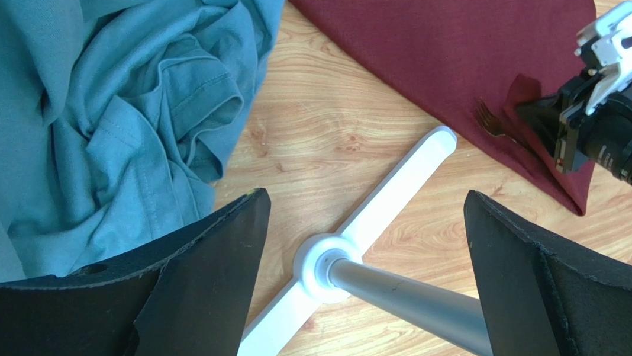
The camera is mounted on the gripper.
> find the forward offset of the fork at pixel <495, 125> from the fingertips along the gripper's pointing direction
Approx. 24.4 cm.
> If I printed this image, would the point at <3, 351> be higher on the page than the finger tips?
No.
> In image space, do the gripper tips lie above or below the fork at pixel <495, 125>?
Below.
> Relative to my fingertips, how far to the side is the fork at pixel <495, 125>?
15.4 cm right.
